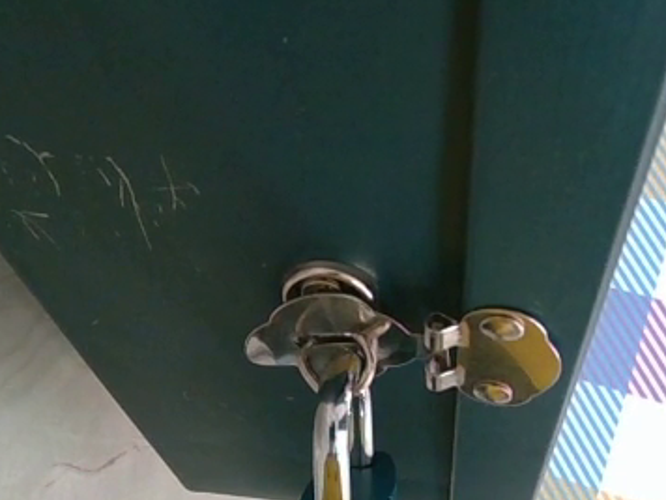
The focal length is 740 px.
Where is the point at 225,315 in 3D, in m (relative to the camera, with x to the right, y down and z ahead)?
(-0.014, 0.009, 0.096)

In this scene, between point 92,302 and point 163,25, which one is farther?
point 92,302

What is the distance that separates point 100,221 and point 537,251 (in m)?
0.049

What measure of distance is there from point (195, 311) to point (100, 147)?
1.13 inches

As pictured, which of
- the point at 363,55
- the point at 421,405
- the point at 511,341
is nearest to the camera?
the point at 363,55

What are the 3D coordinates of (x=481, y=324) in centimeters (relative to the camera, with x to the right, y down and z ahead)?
(1.6, 0.8, 8.1)

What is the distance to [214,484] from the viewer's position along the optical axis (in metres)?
0.152

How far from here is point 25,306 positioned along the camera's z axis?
0.468 ft

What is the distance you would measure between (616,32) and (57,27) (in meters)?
0.045

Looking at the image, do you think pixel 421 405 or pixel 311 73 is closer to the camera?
pixel 311 73

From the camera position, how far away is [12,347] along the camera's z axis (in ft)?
0.465

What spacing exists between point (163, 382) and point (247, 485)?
45 millimetres

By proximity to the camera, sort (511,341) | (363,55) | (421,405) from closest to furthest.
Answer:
(363,55) → (511,341) → (421,405)

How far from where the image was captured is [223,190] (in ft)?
0.252

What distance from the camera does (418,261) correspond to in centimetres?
7.9

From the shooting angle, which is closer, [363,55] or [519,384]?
[363,55]

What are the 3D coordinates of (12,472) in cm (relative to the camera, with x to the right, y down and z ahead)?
(-6.7, 4.6, 14.9)

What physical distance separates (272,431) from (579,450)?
0.578 meters

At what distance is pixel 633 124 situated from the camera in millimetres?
59

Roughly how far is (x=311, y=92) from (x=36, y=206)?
0.127 ft

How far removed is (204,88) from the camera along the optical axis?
0.067 meters

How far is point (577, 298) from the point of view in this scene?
0.250ft

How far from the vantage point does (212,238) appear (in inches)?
3.29
